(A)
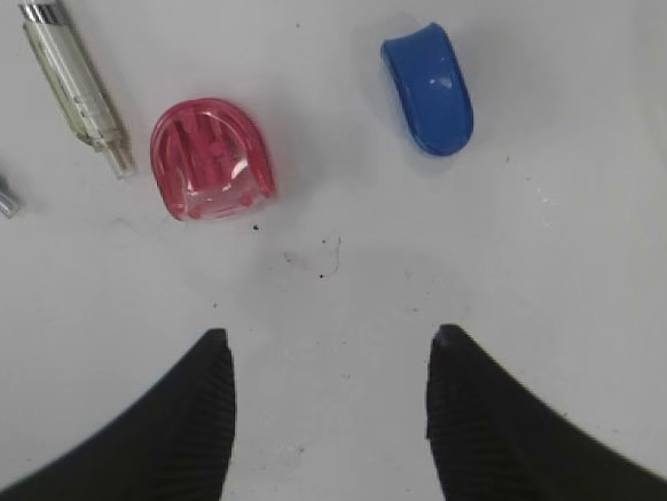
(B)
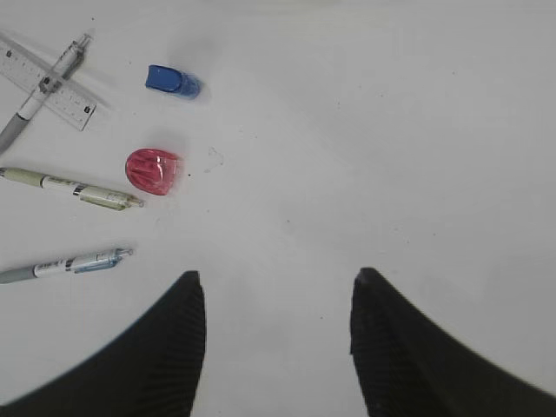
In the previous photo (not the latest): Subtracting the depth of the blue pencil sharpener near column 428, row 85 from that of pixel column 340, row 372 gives 6.5 centimetres.
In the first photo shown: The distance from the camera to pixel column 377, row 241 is 21.0 centimetres.
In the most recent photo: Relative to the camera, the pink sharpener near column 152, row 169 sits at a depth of 36.3 centimetres.
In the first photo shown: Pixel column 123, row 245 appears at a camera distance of 21.4 centimetres.
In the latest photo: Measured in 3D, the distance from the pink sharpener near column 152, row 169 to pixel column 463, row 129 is 25.5 centimetres.
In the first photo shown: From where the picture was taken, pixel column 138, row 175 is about 20.6 centimetres away.
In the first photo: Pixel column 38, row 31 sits 18.4 centimetres from the camera.
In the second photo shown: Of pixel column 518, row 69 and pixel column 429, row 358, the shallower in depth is pixel column 429, row 358.
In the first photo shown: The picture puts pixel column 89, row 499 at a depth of 6.5 centimetres.
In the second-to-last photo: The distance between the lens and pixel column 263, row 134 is 20.0 centimetres.
